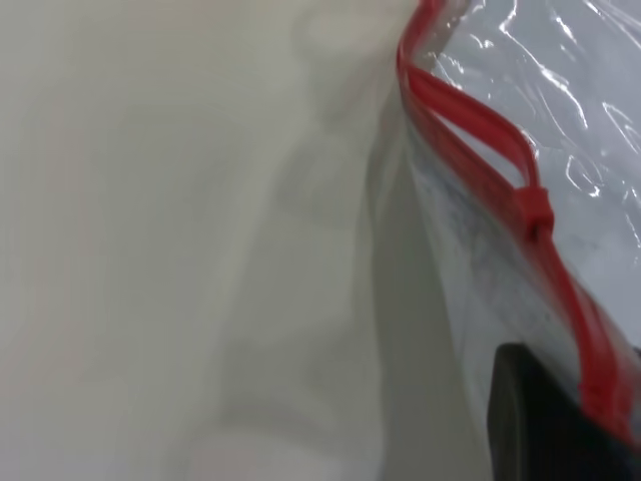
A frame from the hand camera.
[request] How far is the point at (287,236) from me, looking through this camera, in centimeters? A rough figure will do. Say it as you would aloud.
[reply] Twenty-four centimetres.
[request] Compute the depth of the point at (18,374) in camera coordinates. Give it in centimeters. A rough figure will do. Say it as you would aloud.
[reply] Twenty-one centimetres.
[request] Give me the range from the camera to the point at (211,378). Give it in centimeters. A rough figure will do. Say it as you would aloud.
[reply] Twenty-two centimetres.
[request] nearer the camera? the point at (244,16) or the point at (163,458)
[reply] The point at (163,458).
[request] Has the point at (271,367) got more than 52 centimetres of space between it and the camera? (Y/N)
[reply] N.
